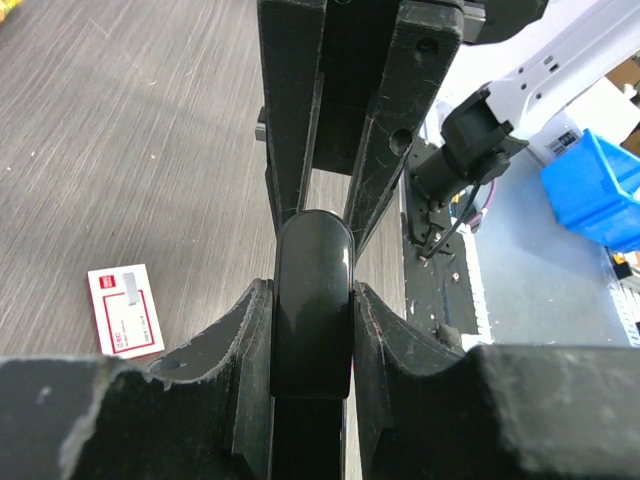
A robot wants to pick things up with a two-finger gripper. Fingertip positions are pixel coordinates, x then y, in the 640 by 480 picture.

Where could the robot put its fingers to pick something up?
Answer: [[76, 324], [167, 306]]

